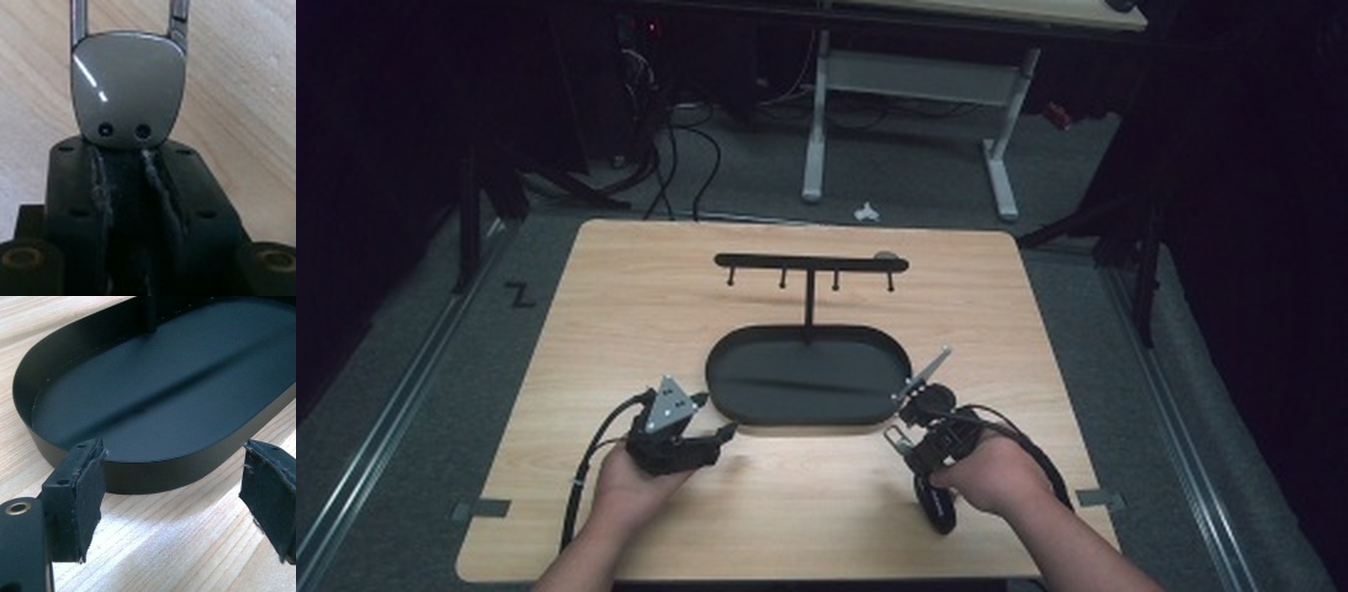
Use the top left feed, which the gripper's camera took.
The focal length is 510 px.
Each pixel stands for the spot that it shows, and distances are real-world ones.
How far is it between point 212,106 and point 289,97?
2.4cm

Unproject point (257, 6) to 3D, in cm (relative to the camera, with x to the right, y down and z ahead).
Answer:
(3.2, -4.3, 16.1)

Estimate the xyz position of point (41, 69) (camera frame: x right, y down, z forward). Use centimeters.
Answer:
(-3.4, -2.5, 15.7)

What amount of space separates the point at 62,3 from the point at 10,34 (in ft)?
0.061

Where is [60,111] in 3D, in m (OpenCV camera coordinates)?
(-0.028, -0.011, 0.159)

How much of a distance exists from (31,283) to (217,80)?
0.360ft

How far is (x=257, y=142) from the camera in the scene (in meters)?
0.165

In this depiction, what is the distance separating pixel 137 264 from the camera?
3.48 inches

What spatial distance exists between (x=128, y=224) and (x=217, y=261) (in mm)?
19

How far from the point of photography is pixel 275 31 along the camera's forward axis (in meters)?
0.162

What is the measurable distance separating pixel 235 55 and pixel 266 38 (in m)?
0.010

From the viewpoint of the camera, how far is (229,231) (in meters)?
0.078

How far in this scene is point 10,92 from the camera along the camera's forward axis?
0.157 meters

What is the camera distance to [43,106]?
0.159 meters

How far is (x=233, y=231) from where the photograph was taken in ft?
0.256

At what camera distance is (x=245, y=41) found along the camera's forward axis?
16.2 cm

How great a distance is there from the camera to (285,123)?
6.51 inches

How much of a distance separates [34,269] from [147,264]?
25 mm
